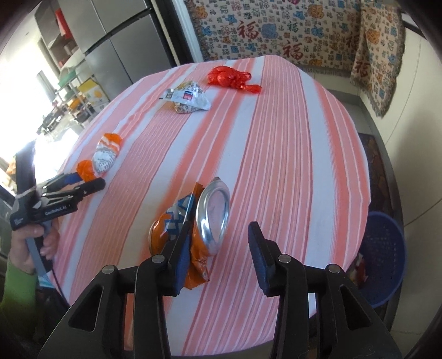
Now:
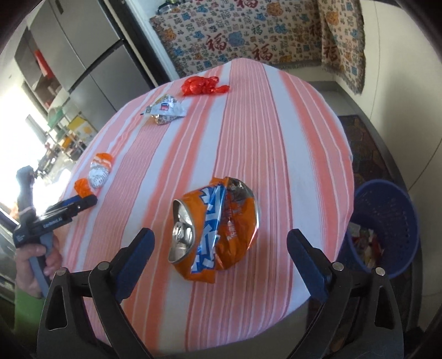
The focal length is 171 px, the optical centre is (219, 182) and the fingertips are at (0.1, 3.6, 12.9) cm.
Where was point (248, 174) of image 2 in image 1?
[271, 202]
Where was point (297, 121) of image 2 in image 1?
[328, 150]
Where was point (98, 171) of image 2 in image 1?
[104, 154]
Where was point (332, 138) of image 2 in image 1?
[357, 178]
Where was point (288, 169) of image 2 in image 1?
[311, 205]
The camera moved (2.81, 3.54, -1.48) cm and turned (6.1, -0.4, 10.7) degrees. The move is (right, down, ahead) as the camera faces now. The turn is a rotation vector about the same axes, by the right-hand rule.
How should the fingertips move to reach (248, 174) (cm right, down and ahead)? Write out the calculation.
In image 1: (271, 202)
Lens distortion: small
With the camera's turn undone = (271, 202) rotated by (-6.1, 0.4, -10.7) degrees = (278, 210)
Parallax in y = 210 - 174 = 36 px
Pixels from centre = 210 - 182 = 28 px
Depth = (focal length * move down - pixels from centre * move ahead) / parallax = (171 * 3.54 - 28 * (-1.48)) / 36 = (605.34 - (-41.44)) / 36 = 646.78 / 36 = 18.0 cm
Right of the camera = (x - centre x) * depth / focal length = (248 - 219) * 18.0 / 171 = 3.1 cm
Down from the camera = (y - centre y) * depth / focal length = (174 - 182) * 18.0 / 171 = -0.8 cm
From the fingertips = (right, down, depth) - fingertips = (3.1, -0.8, 18.0) - (0.1, 3.6, 12.9) = (3.0, -4.4, 5.1) cm
Would the fingertips close on that exact spot? no
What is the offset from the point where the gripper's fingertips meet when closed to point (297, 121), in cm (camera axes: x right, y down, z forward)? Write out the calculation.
In image 1: (328, 150)
Lens distortion: large, but it mostly cancels out here
With the camera's turn undone = (328, 150) rotated by (-6.1, 0.4, -10.7) degrees = (321, 149)
Parallax in y = 149 - 121 = 28 px
Pixels from centre = 149 - 182 = -33 px
Depth = (focal length * move down - pixels from centre * move ahead) / parallax = (171 * 3.54 - (-33) * (-1.48)) / 28 = (605.34 - 48.84) / 28 = 556.5 / 28 = 19.9 cm
Right of the camera ≈ 10.3 cm
Down from the camera ≈ -8.1 cm
From the fingertips = (right, down, depth) - fingertips = (10.3, -8.1, 19.9) - (0.1, 3.6, 12.9) = (10.2, -11.7, 7.0) cm
Would the fingertips close on that exact spot? no
